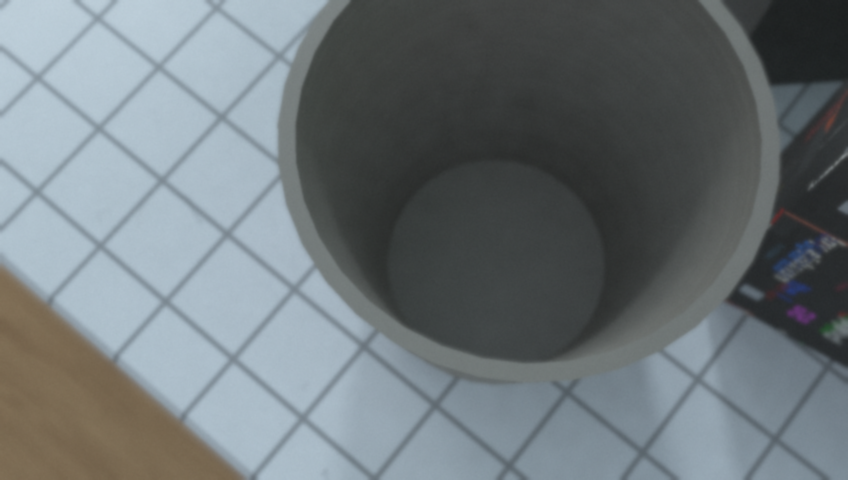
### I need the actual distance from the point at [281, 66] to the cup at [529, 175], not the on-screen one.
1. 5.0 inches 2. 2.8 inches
2

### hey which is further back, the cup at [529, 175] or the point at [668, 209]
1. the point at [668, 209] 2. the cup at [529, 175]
2

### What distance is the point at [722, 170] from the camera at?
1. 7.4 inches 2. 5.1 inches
1

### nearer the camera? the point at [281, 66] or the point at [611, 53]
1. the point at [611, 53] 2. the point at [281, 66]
1

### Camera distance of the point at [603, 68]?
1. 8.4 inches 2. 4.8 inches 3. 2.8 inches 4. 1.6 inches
1

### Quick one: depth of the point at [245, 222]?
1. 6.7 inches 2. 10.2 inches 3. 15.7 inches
2

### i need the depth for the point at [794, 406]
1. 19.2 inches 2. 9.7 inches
2

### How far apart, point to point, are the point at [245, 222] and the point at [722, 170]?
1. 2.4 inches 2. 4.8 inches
2

